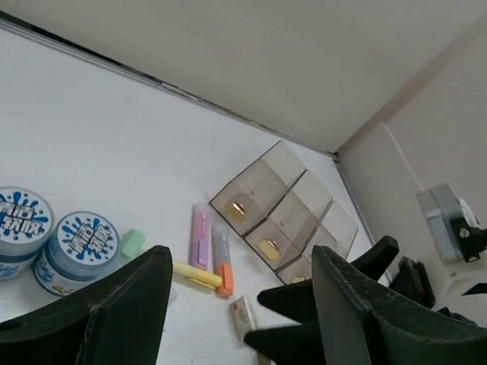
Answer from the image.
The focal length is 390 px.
lateral correction for the blue-and-white round container at (10, 225):
left
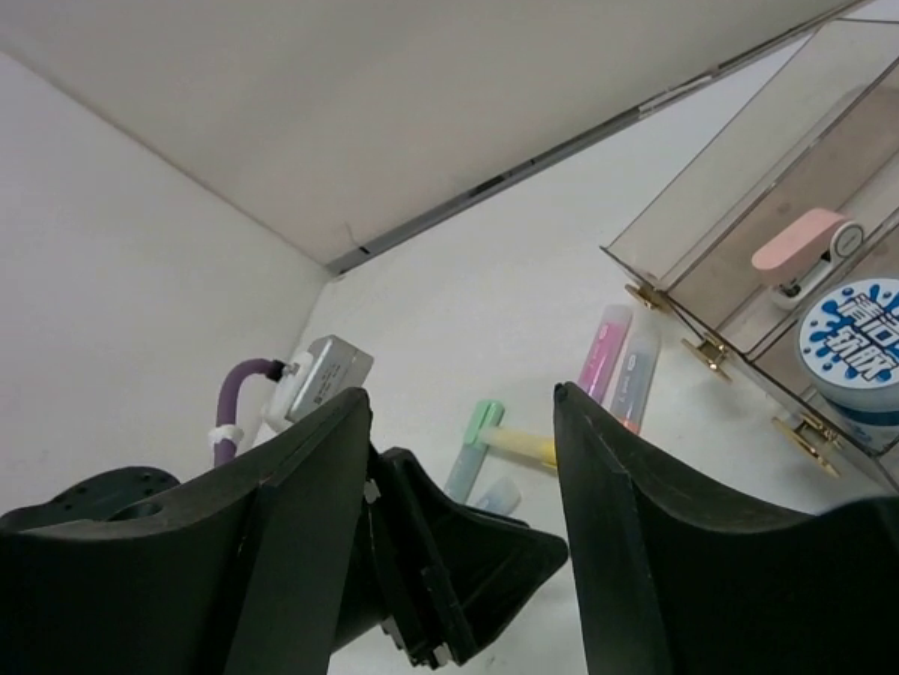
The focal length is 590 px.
lateral correction for the blue-and-white round container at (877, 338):
right
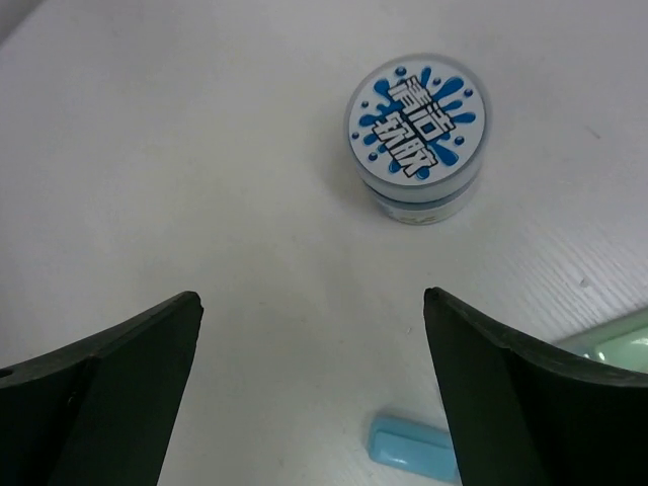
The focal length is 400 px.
lateral correction for the blue-and-white round container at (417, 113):
right
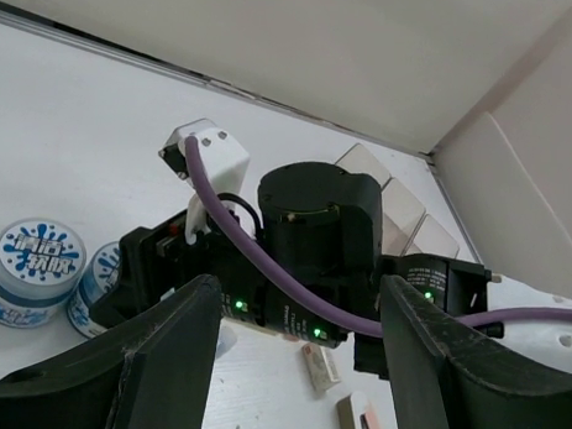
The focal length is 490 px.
lateral correction for the blue-and-white round container at (38, 257):
left
